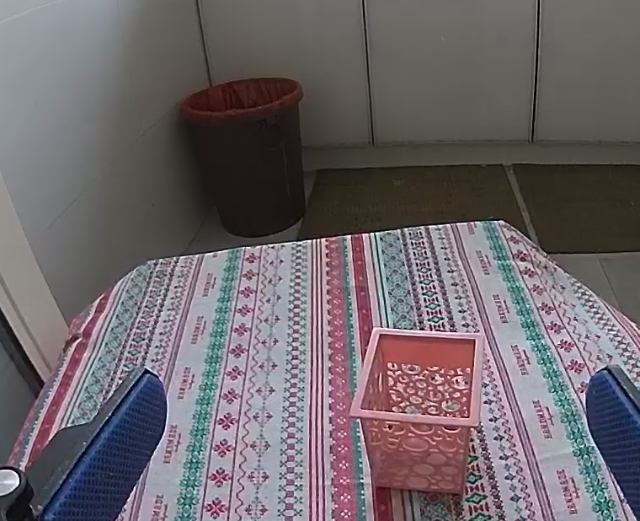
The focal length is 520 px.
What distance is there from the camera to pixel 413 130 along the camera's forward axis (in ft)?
4.12

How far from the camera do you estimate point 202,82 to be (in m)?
1.20

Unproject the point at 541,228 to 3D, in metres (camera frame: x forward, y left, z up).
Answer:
(1.058, -0.480, 0.066)

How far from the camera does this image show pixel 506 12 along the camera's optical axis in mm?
1030

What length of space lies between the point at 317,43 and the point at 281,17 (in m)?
0.11

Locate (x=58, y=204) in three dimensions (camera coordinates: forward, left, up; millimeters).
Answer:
(709, 396, 78)

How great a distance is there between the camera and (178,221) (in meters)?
1.12

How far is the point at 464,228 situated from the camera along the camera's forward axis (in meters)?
0.61

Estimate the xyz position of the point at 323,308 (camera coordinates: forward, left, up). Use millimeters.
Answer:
(537, -4, -49)

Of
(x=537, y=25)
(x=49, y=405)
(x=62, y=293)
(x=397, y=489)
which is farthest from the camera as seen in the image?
(x=537, y=25)

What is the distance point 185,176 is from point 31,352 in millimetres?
715

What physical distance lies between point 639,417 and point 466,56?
1182 mm

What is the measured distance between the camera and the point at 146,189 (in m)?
0.98

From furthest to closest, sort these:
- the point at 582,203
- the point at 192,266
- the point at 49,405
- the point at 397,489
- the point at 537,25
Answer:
the point at 582,203, the point at 537,25, the point at 192,266, the point at 49,405, the point at 397,489

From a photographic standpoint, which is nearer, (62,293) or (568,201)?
(62,293)

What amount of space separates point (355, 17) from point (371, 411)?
102.4 centimetres

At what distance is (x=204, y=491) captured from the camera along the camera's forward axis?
37.8cm

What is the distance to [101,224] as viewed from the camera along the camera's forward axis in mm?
823

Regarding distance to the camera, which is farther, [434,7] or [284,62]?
[284,62]

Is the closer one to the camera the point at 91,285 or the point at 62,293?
the point at 62,293

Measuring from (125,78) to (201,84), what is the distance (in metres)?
0.35

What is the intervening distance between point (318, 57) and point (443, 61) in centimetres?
29.7

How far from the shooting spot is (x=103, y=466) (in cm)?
8.7
